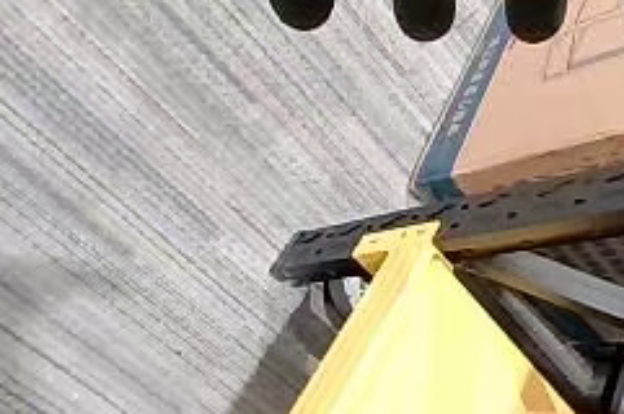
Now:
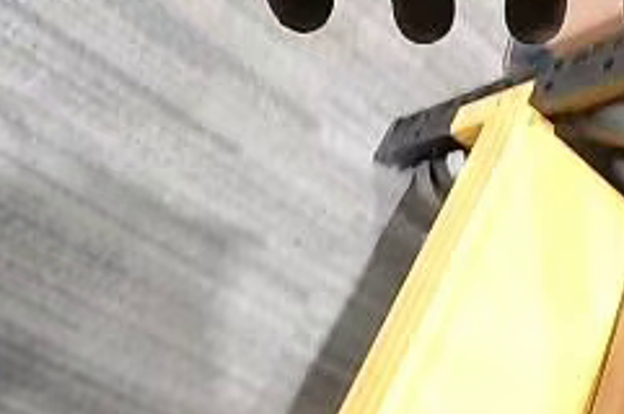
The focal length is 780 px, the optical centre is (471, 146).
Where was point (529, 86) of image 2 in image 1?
[434, 225]
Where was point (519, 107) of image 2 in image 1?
[423, 243]
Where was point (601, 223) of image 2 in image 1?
[489, 364]
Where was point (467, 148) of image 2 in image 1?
[368, 276]
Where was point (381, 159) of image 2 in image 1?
[277, 273]
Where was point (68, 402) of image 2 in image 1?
out of view
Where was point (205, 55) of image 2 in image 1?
[112, 155]
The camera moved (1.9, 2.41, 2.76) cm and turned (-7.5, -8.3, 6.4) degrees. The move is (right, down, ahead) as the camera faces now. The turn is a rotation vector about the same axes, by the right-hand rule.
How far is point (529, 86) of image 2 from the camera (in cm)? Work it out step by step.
Match in image 1: (434, 225)
Lens distortion: small
With the camera's turn undone = (434, 225) rotated by (7.5, 8.3, -6.4) degrees = (550, 120)
Disparity in y = 120 − 86 = 34 px
Pixels from centre = 120 − 146 = -26 px
Depth = (focal length × move down − pixels from centre × move ahead) / disparity = (780 × 2.41 − (-26) × 2.76) / 34 = (1879.8 − (-71.76)) / 34 = 1951.56 / 34 = 57.4 cm
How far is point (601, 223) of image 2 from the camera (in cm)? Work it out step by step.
Match in image 1: (489, 364)
Lens distortion: small
With the camera's turn undone = (489, 364) rotated by (7.5, 8.3, -6.4) degrees = (620, 250)
Disparity in y = 250 − 223 = 27 px
Pixels from centre = 250 − 146 = 104 px
Depth = (focal length × move down − pixels from centre × move ahead) / disparity = (780 × 2.41 − 104 × 2.76) / 27 = (1879.8 − 287.04) / 27 = 1592.76 / 27 = 59.0 cm
